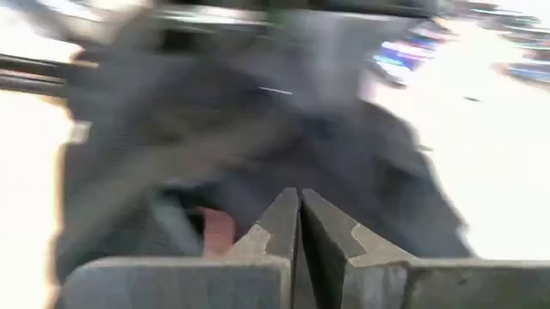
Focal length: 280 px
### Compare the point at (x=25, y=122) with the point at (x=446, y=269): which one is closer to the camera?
Pretty sure it's the point at (x=446, y=269).

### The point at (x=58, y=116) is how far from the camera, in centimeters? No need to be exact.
Around 40cm.

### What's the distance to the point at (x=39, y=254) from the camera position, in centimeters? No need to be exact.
It's 28cm away.

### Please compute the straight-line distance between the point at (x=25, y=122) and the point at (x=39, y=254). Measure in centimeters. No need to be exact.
Looks like 21cm.

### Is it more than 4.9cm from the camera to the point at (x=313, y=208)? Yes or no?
yes

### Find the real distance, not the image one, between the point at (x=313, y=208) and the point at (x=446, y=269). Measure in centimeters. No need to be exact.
Approximately 5cm.

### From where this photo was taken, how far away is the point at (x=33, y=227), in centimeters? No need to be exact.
Roughly 29cm.

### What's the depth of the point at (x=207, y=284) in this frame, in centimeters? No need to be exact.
Around 3cm.

